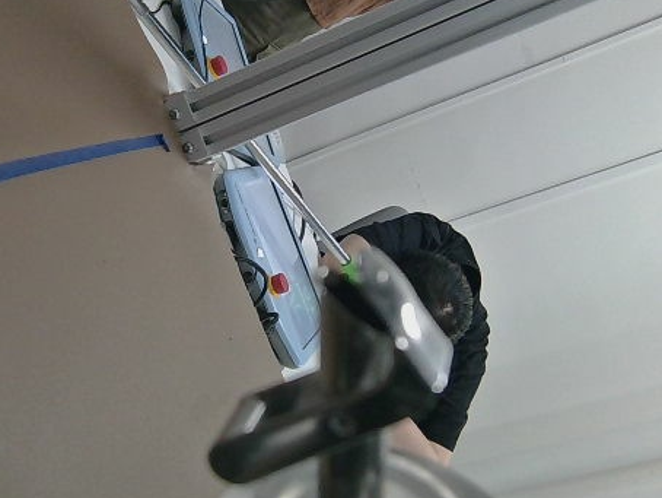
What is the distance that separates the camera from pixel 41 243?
0.39m

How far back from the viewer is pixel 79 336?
15.59 inches

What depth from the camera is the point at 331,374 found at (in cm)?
16.1

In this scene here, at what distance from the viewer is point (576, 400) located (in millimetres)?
2677

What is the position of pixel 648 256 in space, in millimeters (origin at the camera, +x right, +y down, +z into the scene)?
(1131, 25, 2502)

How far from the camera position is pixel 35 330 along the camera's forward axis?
0.36 metres

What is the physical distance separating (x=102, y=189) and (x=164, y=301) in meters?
0.10

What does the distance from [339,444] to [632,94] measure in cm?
250.9

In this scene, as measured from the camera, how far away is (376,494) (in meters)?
0.17

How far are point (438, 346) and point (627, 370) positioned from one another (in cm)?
271.8

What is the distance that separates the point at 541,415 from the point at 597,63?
4.367 feet

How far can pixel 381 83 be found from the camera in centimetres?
56.8

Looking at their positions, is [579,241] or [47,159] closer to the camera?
[47,159]

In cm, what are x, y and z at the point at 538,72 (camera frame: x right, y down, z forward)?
(72.5, -61.8, 240.7)

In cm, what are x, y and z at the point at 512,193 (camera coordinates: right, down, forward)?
(66.3, -20.4, 252.5)

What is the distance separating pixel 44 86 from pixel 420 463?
0.37 m

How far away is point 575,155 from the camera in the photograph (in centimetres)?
245.7

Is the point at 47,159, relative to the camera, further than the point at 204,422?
No

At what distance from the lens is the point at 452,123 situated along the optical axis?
249.9 centimetres

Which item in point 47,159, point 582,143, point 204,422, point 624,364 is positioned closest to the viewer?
point 47,159

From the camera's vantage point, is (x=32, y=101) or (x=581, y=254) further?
(x=581, y=254)

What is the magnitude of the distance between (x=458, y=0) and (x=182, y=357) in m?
0.35

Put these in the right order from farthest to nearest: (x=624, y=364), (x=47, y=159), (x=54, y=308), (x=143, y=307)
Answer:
(x=624, y=364) > (x=143, y=307) > (x=47, y=159) > (x=54, y=308)
